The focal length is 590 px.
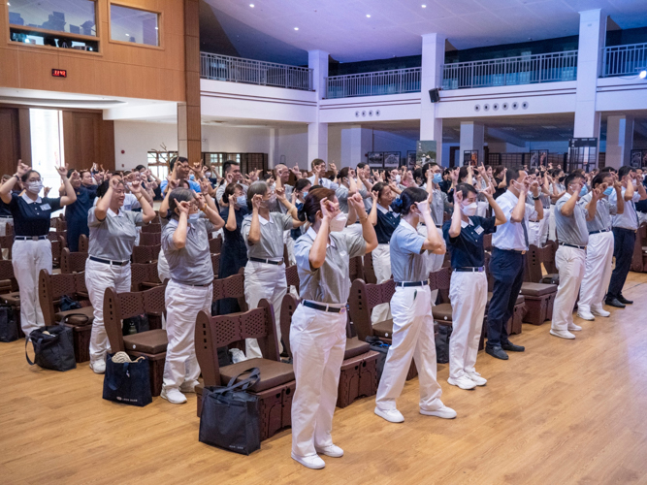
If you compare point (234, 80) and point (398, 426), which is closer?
point (398, 426)

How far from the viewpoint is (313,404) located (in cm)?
336

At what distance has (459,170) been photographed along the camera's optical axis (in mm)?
8375

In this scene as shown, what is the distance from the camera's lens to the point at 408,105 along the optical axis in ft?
62.1

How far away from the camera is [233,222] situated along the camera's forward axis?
17.9 ft

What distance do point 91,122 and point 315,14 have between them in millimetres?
7903

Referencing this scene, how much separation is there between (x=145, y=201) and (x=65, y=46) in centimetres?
1057

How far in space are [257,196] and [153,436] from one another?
77.7 inches

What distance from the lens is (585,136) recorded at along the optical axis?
51.3 feet

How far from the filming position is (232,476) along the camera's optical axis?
3328mm

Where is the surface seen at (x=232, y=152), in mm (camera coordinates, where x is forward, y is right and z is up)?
(23625, -3640, 3582)

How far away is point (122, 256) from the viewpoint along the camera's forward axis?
505cm

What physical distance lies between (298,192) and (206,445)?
3205 mm

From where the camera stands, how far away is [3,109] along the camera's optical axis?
55.7 feet

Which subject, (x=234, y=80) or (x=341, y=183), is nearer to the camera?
(x=341, y=183)

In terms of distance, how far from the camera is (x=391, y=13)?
16938mm

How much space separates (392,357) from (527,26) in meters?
16.0

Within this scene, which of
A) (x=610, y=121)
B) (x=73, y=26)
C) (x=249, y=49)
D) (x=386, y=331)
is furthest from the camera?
(x=249, y=49)

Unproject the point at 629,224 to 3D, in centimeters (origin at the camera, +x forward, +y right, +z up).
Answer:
(750, 387, 23)

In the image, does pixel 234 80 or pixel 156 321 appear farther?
pixel 234 80

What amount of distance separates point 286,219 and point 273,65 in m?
16.6

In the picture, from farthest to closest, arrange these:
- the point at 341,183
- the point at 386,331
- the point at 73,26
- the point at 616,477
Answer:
the point at 73,26, the point at 341,183, the point at 386,331, the point at 616,477

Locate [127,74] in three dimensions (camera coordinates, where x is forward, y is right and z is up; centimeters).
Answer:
(1492, -494, 424)
